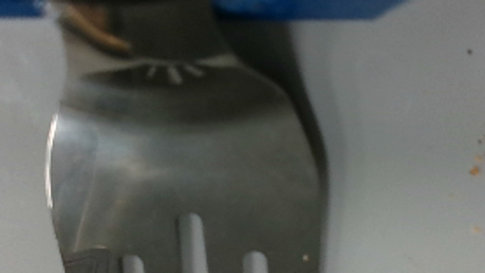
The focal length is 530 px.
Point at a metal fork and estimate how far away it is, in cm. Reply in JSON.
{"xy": [168, 132], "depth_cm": 7.6}
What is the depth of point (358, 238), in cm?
9.1
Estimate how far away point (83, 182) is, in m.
0.08
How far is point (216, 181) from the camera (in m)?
0.08
